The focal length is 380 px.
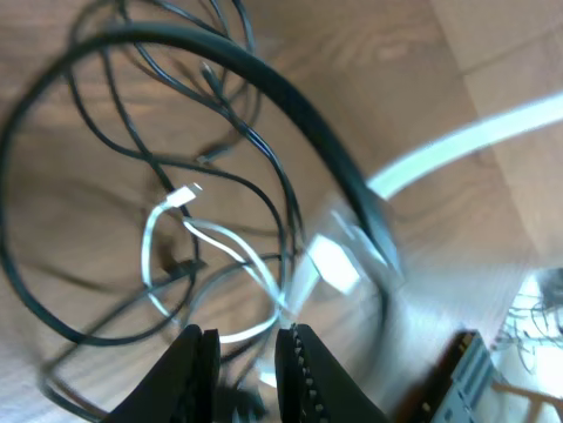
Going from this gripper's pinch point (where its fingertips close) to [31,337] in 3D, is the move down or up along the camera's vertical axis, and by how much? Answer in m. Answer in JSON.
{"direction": "down", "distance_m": 0.041}

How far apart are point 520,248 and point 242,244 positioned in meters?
0.641

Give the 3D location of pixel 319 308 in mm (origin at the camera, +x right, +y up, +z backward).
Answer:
(36, -94, -375)

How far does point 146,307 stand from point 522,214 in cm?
77.5

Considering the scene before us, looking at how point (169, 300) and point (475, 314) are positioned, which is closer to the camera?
point (169, 300)

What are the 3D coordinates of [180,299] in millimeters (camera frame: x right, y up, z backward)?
(-77, -66, -282)

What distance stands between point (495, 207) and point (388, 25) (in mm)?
373

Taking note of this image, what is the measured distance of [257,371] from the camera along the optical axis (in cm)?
31.3

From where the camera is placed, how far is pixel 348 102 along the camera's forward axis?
1.598ft

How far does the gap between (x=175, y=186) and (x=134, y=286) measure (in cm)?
8.5

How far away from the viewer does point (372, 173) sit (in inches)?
19.16

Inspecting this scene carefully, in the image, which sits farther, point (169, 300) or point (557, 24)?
point (557, 24)

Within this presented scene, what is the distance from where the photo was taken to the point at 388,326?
1.442ft

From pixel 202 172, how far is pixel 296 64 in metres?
0.195

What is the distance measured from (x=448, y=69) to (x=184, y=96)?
22.71 inches

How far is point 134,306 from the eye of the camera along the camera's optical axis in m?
0.258

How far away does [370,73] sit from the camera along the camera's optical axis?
53.8 centimetres

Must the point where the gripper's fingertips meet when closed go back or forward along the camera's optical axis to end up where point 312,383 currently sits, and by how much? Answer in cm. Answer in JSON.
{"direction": "back", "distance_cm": 2.7}

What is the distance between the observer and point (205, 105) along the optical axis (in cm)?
33.7

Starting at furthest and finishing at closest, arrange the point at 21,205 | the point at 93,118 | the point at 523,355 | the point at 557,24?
the point at 523,355
the point at 557,24
the point at 93,118
the point at 21,205

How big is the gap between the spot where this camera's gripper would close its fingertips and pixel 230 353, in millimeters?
222

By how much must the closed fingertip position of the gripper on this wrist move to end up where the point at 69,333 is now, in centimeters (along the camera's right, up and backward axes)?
(-12.4, -4.3, -13.3)

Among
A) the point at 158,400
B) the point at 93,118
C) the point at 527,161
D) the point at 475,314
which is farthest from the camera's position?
the point at 527,161

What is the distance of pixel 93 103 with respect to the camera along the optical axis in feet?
0.883

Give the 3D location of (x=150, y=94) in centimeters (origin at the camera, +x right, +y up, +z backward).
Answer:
(-10.7, 9.5, -30.3)

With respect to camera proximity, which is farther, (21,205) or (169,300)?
(169,300)

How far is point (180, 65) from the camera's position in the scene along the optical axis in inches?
12.94
